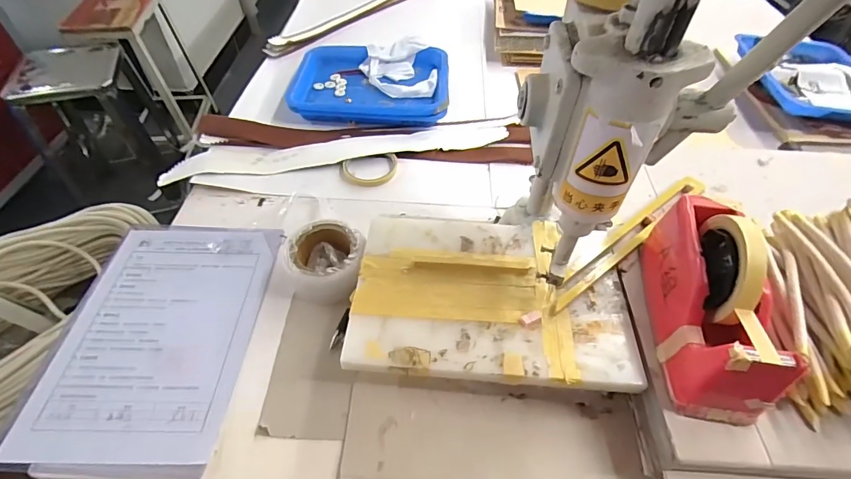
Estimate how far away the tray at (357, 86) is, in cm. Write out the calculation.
Opposite edges: (287, 86), (448, 88)
Real size ≈ 30.6 cm
Apparent size = √((448 - 287)² + (88 - 86)²) = 161 px
Focal length ≈ 430 px
Distance = focal length × real size / apparent size = 430 × 30.6 / 161 = 81.7 cm
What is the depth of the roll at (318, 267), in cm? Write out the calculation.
Opposite edges: (323, 219), (323, 304)
Real size ≈ 10.7 cm
Apparent size = 304 - 219 = 85 px
Distance = focal length × real size / apparent size = 430 × 10.7 / 85 = 54.1 cm
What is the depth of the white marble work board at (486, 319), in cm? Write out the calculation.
Opposite edges: (340, 355), (647, 380)
Real size ≈ 34.5 cm
Apparent size = √((647 - 340)² + (380 - 355)²) = 308 px
Distance = focal length × real size / apparent size = 430 × 34.5 / 308 = 48.2 cm
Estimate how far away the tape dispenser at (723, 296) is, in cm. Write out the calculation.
Opposite edges: (679, 198), (753, 423)
Real size ≈ 22.5 cm
Apparent size = √((753 - 679)² + (423 - 198)²) = 237 px
Distance = focal length × real size / apparent size = 430 × 22.5 / 237 = 40.8 cm
